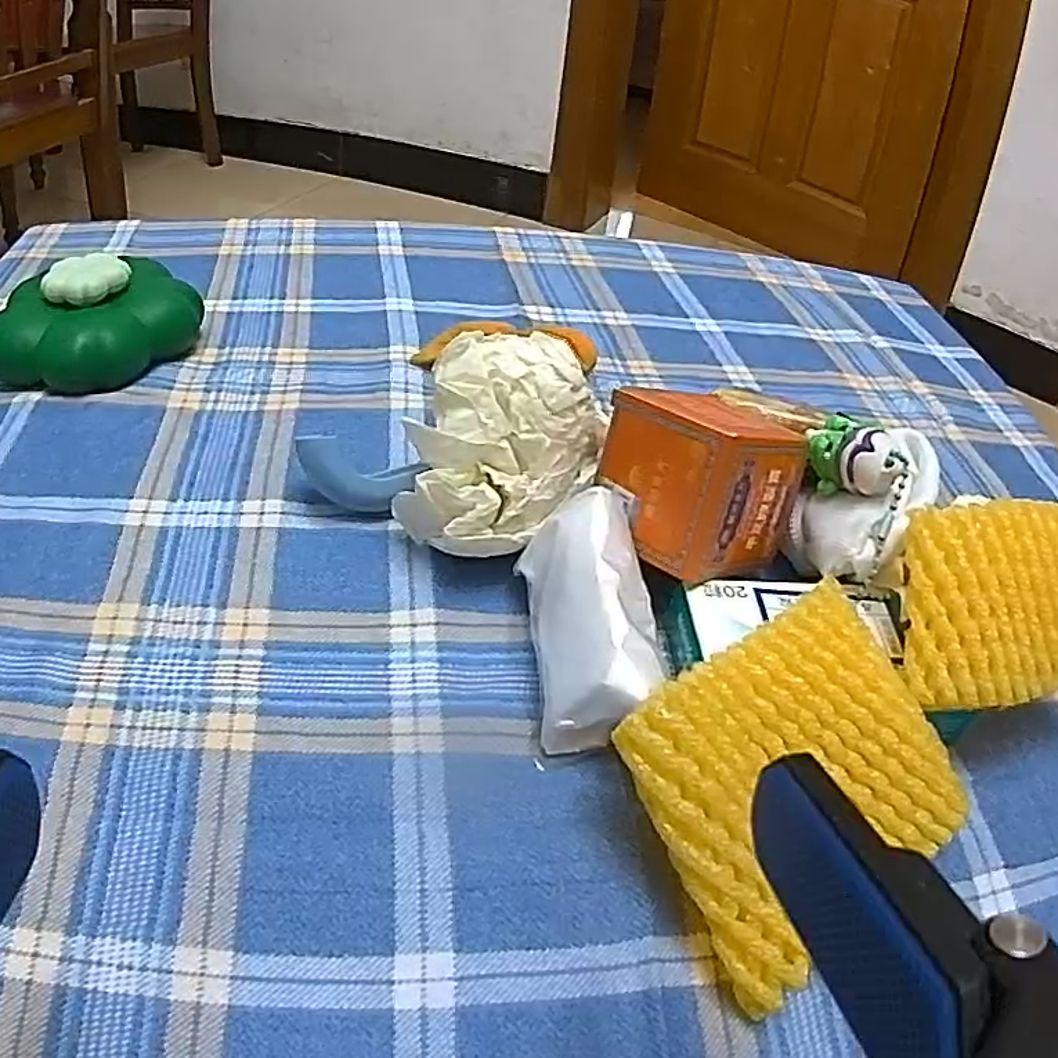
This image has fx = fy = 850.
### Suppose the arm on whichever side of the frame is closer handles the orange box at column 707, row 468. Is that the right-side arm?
yes

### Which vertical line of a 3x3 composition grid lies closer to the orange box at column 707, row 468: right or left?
right

